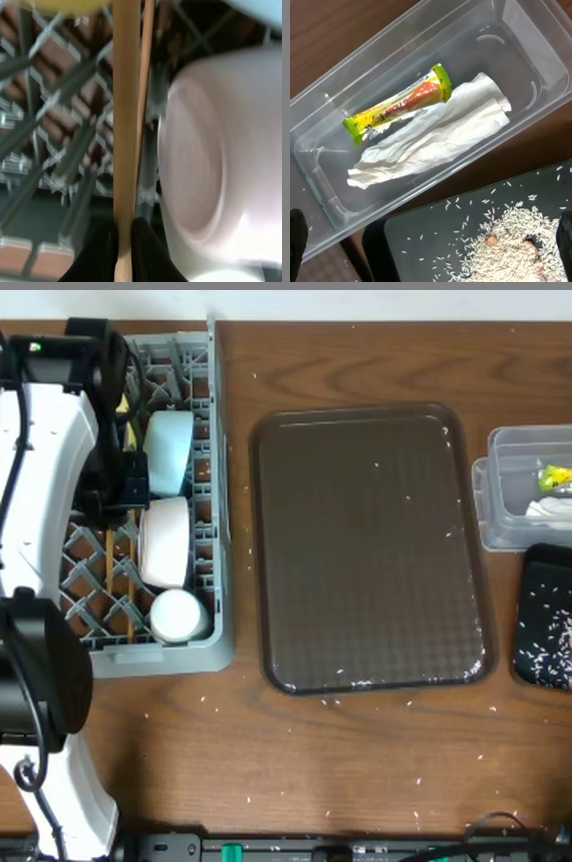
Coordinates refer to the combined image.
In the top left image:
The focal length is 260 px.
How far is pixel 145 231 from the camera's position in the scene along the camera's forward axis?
8.0 centimetres

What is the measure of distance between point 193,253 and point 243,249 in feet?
0.227

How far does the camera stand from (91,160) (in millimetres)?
243

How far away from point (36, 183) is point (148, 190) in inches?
4.16

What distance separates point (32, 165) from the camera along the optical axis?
0.240m

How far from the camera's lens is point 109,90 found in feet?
0.674

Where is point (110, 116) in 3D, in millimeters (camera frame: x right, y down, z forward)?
(-27, -21, 219)

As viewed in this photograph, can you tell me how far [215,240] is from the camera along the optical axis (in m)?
0.111

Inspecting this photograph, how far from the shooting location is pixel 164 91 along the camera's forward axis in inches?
7.61

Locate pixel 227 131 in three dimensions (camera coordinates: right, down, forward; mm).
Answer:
(33, -4, 102)

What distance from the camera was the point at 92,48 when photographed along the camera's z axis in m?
0.197

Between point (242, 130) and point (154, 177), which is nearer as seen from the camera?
point (242, 130)

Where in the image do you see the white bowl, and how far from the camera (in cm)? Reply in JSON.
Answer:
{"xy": [259, 149], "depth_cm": 9.7}

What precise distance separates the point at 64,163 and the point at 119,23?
0.109 metres

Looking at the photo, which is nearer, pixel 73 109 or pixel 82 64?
pixel 82 64

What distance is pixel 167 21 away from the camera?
18.4cm

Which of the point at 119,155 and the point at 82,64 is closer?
the point at 119,155

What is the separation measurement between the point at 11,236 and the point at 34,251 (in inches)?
1.16
